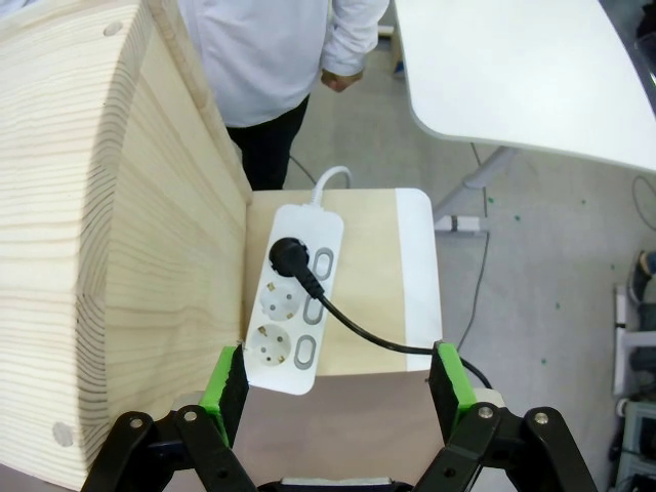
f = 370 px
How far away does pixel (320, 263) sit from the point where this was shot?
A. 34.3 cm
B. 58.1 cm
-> A.
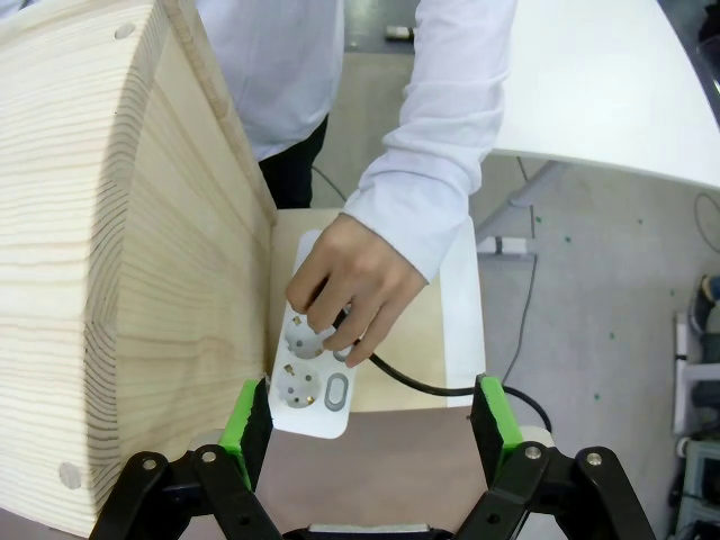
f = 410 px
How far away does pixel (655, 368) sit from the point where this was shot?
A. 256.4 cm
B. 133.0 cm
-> B.
